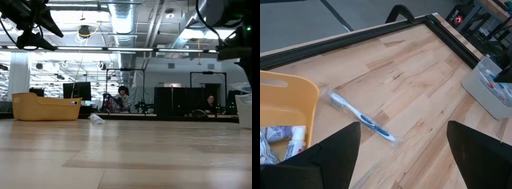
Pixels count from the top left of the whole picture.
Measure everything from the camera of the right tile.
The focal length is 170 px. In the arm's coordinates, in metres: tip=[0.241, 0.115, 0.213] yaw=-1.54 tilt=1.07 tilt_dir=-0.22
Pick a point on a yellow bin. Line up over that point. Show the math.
Yellow bin: pixel (268, 96)
Going straight down, the gripper lands at: (339, 188)
Error right in the image ≈ -0.144 m
Error up in the image ≈ 0.119 m
Image right, in the arm's axes = (cos(yaw), sin(yaw)) = (cos(-1.54), sin(-1.54)) = (0.031, -1.000)
Image up, in the arm's axes = (-sin(yaw), cos(yaw)) = (1.000, 0.031)
Move = error right · image right + error up · image up = -0.144 · (0.031, -1.000) + 0.119 · (1.000, 0.031) = (0.115, 0.148) m
New position = tip + move = (0.241, 0.115) + (0.115, 0.148) = (0.356, 0.263) m
Length of the move = √(0.115² + 0.148²) = 0.187 m
Already lined up (within 0.02 m)? 0.187 ≥ 0.02, so no
